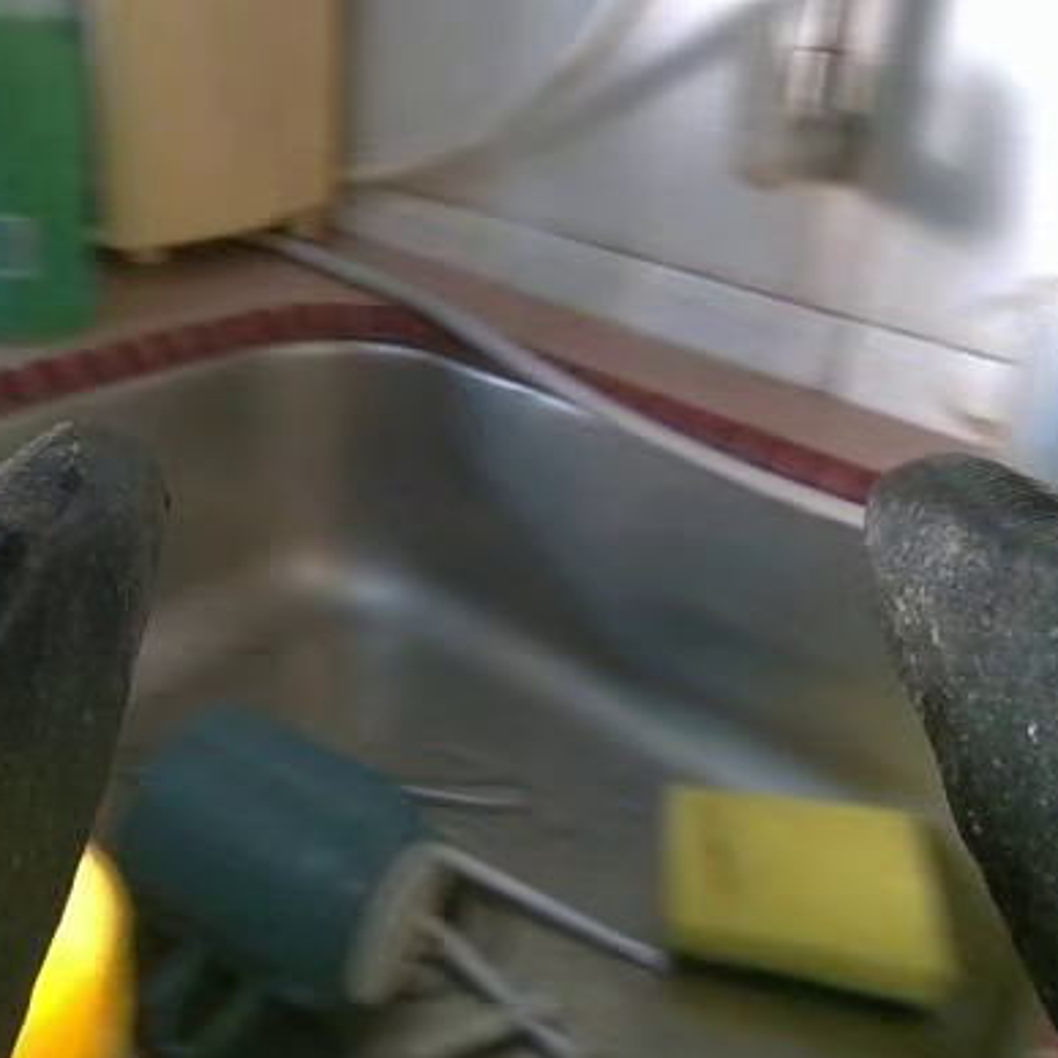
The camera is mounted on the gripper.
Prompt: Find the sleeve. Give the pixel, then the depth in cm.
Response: Not found

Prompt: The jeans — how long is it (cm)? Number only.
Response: Not in view

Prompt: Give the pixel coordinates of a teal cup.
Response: 257,863

